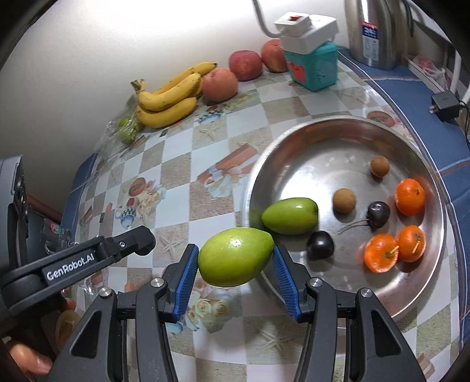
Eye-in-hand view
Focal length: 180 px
At its longest, the large green fruit at pixel 235,256 measures roughly 5.4 centimetres.
The real-world width of the large green fruit at pixel 235,256 is close to 3.8 centimetres.
The range from the camera to the stem at pixel 356,223 is 15.9 centimetres.
Of the teal box at pixel 312,66 and the large green fruit at pixel 235,256, the one sitting further away is the teal box.
